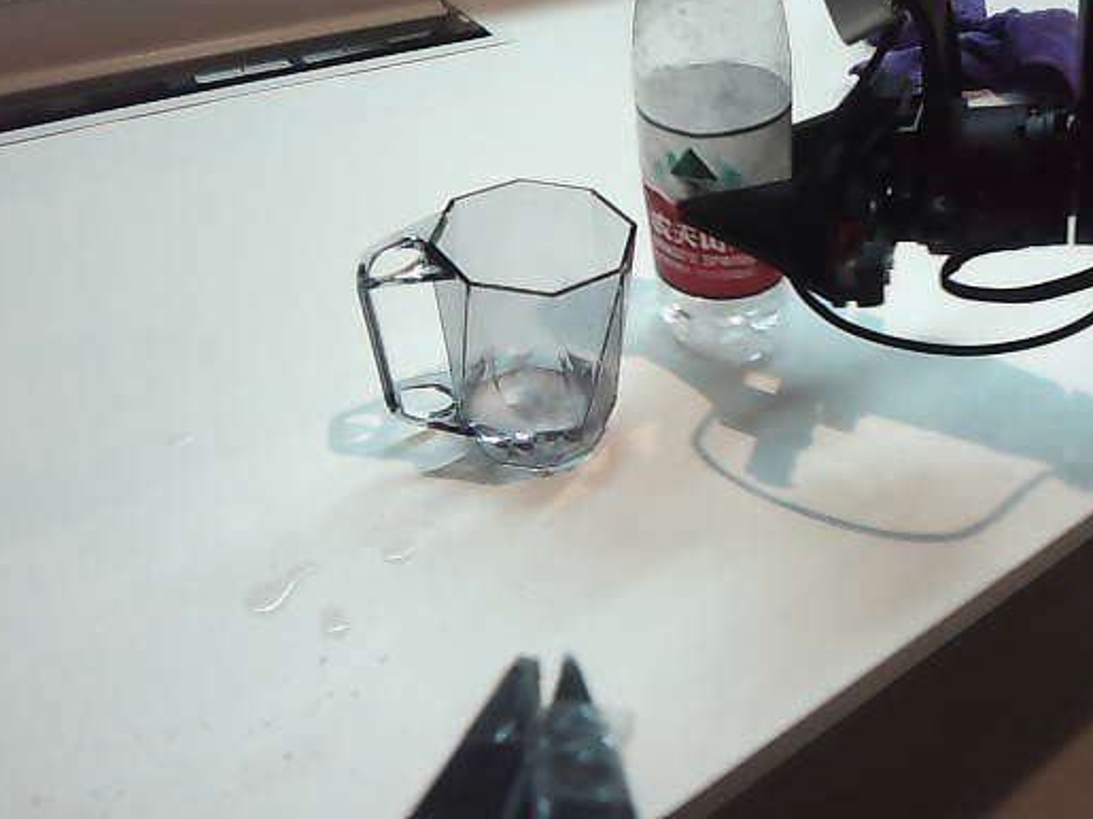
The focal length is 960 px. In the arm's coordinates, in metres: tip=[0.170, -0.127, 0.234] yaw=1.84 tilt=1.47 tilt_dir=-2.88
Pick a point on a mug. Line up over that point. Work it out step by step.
Mug: at (527, 312)
Going straight down, the gripper lands: below the picture
Gap right in the picture ≈ -0.030 m
Gap up in the picture ≈ 0.228 m
Picture right, in the arm's axes = (cos(yaw), sin(yaw)) = (cos(1.84), sin(1.84)) = (-0.266, 0.964)
Picture up, in the arm's axes = (-sin(yaw), cos(yaw)) = (-0.964, -0.266)
Move = gap right × picture right + gap up × picture up = -0.030 × (-0.266, 0.964) + 0.228 × (-0.964, -0.266) = (-0.212, -0.090) m
Target = tip + move = (0.170, -0.127) + (-0.212, -0.090) = (-0.042, -0.217) m
Distance to move = √((-0.212)² + (-0.090)²) = 0.230 m
Already lined up (within 0.02 m)? 0.230 ≥ 0.02, so no
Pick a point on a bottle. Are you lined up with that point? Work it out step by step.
Bottle: at (712, 119)
Going straight down, the gripper lands: below the picture
Gap right in the picture ≈ 0.037 m
Gap up in the picture ≈ 0.298 m
Picture right, in the arm's axes = (cos(yaw), sin(yaw)) = (cos(1.84), sin(1.84)) = (-0.266, 0.964)
Picture up, in the arm's axes = (-sin(yaw), cos(yaw)) = (-0.964, -0.266)
Move = gap right × picture right + gap up × picture up = 0.037 × (-0.266, 0.964) + 0.298 × (-0.964, -0.266) = (-0.297, -0.044) m
Target = tip + move = (0.170, -0.127) + (-0.297, -0.044) = (-0.127, -0.171) m
Distance to move = √((-0.297)² + (-0.044)²) = 0.300 m
Lined up (within 0.02 m)? 0.300 ≥ 0.02, so no
